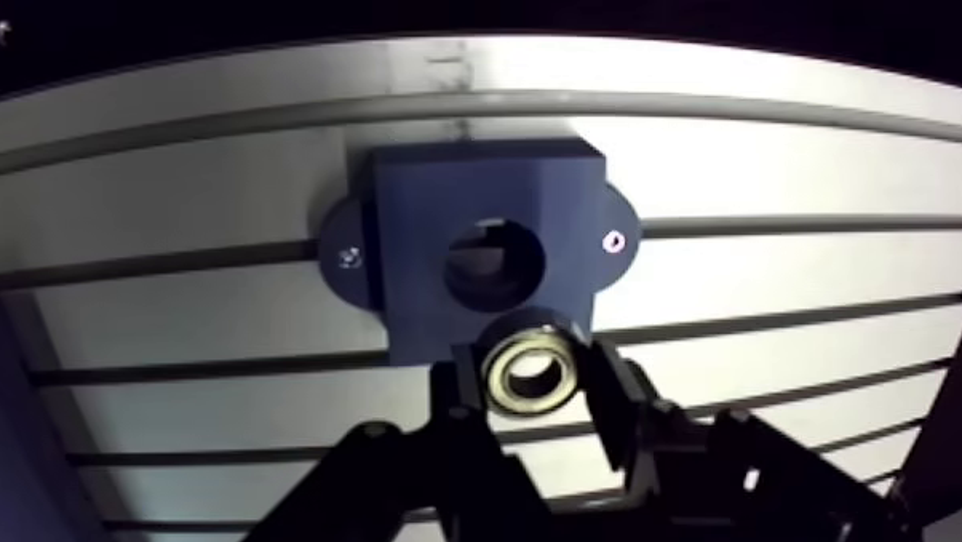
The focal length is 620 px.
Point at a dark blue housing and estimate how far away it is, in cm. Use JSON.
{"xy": [464, 216], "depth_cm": 19.4}
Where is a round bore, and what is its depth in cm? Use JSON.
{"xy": [491, 264], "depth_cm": 22.7}
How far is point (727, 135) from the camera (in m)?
0.211
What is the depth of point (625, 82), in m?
0.199
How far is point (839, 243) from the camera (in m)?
0.240
